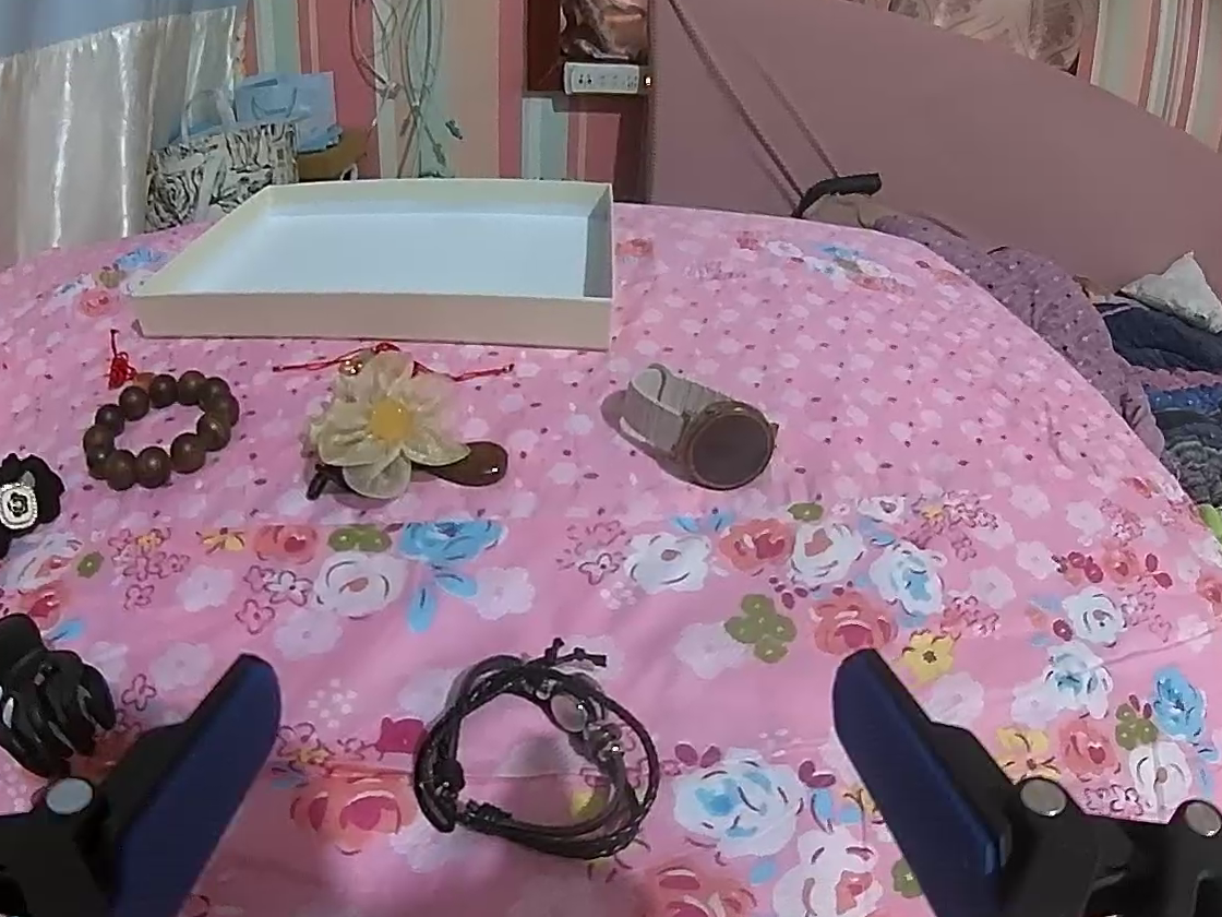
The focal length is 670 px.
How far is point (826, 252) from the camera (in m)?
0.537
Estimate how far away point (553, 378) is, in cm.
37.2
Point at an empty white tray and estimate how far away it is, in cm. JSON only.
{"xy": [378, 316], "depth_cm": 39.1}
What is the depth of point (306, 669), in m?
0.218
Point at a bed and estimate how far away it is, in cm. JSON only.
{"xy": [934, 441], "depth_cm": 33.3}
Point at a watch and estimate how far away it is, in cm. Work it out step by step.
Location: (705, 430)
Edge pixels: (621, 397), (767, 467)
Apparent size = √((767 - 621)² + (467 - 397)²) = 162 px
Actual size ≈ 7.8 cm
Depth = focal length · actual size / apparent size = 670 · 7.8 / 162 = 32.3 cm
